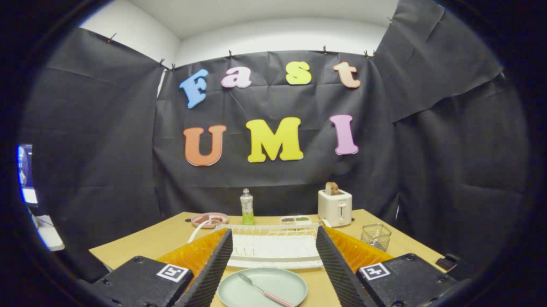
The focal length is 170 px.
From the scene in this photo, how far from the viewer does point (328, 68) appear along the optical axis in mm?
1175

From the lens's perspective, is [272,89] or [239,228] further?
[272,89]

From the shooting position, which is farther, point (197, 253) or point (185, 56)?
point (185, 56)

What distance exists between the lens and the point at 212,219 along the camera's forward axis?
81.4 cm

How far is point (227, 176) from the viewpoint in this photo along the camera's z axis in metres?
1.065

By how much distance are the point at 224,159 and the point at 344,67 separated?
1.264m

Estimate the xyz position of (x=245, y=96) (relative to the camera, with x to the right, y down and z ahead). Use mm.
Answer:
(-199, -457, 1141)

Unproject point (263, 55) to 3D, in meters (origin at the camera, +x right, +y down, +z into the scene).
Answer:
(-0.087, -0.936, 1.200)

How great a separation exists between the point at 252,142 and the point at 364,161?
2.540 ft

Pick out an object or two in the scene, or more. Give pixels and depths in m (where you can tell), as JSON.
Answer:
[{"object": "small tray", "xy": [295, 221], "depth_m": 0.796}, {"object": "green bottle", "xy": [247, 207], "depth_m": 0.778}, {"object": "white toaster", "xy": [335, 206], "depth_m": 0.682}, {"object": "white dish rack", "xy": [274, 245], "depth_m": 0.521}, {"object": "wooden table", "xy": [142, 242]}, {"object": "pale green plate", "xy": [263, 292]}]

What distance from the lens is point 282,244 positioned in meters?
0.528

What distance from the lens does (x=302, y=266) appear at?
34.7 cm

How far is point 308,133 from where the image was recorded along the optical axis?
3.638ft

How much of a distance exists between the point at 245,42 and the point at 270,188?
1.492 m

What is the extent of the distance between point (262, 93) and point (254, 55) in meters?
0.453

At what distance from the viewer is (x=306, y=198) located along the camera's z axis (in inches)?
40.85

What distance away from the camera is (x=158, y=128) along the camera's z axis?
1073 mm

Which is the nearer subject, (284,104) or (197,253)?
(197,253)
